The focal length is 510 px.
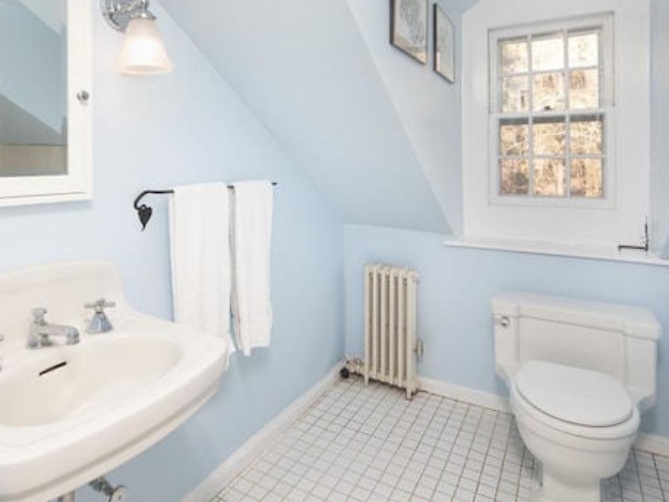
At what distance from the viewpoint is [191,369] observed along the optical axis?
101 cm

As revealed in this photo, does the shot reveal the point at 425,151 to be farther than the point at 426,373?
No

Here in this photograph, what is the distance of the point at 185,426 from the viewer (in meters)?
1.76

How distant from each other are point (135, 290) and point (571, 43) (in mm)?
2284

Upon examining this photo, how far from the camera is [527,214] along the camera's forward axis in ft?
8.71

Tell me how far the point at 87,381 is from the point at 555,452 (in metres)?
1.49

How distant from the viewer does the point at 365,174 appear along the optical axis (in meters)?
2.30

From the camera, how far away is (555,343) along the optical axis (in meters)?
2.22

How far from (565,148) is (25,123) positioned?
2.34 meters

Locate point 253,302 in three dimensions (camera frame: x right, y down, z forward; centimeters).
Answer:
(-31, 19, 191)

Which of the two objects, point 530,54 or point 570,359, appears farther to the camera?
point 530,54

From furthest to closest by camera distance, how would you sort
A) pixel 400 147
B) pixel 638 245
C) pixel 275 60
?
pixel 638 245 → pixel 400 147 → pixel 275 60

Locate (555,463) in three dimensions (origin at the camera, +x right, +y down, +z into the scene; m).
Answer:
(0.74, 0.72, 1.77)

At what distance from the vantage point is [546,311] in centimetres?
223

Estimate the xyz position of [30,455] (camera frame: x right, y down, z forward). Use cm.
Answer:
(-45, 30, 70)

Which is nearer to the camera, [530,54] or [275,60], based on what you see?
[275,60]

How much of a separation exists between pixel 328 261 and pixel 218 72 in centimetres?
122

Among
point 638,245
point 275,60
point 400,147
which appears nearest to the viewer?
point 275,60

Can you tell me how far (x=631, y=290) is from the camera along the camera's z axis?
2277 millimetres

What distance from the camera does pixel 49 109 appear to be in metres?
1.24

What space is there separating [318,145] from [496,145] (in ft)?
3.43

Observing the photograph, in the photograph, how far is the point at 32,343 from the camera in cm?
116

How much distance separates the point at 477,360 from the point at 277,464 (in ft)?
3.79
